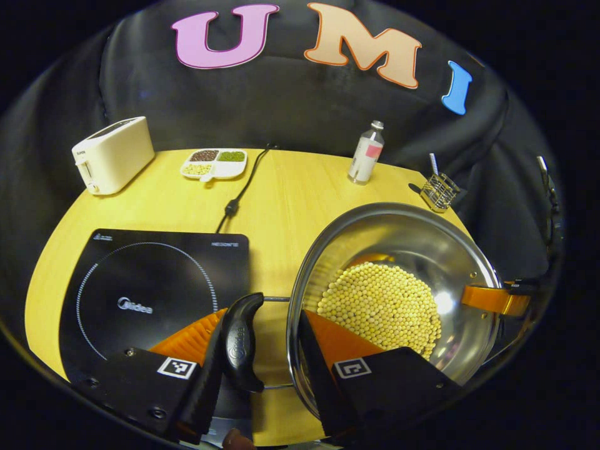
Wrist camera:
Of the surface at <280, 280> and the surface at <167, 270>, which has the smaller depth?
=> The surface at <167, 270>
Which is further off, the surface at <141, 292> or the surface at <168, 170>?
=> The surface at <168, 170>
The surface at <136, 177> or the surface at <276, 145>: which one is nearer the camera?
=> The surface at <136, 177>
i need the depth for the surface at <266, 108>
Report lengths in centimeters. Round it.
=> Roughly 46 centimetres
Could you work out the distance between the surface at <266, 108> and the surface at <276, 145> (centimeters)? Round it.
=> Roughly 13 centimetres
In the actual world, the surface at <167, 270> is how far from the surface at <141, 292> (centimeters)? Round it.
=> Roughly 5 centimetres
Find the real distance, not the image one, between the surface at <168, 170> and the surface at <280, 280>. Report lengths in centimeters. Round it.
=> Roughly 42 centimetres
